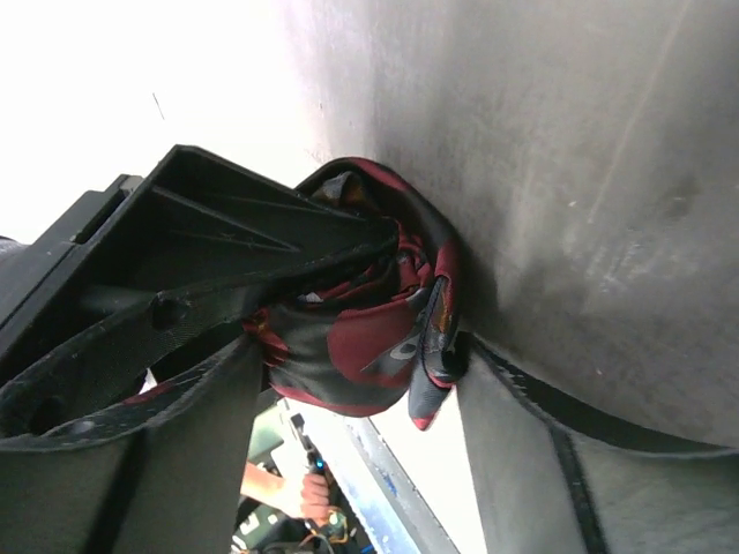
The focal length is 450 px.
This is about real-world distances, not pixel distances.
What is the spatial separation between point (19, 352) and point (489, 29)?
0.379 feet

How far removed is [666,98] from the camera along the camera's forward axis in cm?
6.6

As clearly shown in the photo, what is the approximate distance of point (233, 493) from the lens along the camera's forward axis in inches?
4.53

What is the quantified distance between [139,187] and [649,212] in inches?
4.99

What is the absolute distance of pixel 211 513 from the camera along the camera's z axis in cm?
9.9

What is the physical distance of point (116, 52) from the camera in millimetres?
678

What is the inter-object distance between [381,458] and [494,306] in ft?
0.941

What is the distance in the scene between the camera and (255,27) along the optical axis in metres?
0.201

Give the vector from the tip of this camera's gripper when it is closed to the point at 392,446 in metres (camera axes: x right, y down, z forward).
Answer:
(0.021, 0.105, 0.194)

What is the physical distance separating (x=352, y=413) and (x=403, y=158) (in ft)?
0.290

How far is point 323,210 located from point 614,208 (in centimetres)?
8.5

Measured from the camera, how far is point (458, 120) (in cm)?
10.9

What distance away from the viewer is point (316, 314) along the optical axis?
12.7 cm

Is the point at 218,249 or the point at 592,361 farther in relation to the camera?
the point at 218,249

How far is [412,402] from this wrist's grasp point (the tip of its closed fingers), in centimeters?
2.7

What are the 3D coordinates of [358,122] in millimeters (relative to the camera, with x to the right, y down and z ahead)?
(-4, -55, 156)

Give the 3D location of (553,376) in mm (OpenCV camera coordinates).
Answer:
(50, 26, 121)

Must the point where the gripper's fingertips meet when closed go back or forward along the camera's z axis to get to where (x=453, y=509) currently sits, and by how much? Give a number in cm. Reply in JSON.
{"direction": "forward", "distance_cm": 11.7}

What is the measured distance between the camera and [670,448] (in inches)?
2.42

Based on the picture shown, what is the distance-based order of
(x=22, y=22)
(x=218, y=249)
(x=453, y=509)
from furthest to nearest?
1. (x=22, y=22)
2. (x=453, y=509)
3. (x=218, y=249)

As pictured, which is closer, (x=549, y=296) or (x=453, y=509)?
(x=549, y=296)

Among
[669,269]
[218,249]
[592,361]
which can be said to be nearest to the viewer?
[669,269]

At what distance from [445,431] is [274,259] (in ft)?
0.439

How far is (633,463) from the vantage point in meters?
0.051

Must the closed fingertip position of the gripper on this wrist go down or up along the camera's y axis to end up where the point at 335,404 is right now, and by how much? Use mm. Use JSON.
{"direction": "down", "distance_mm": 22}

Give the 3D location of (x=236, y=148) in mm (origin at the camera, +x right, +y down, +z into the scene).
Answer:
(-107, -107, 363)

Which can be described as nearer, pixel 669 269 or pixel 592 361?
pixel 669 269
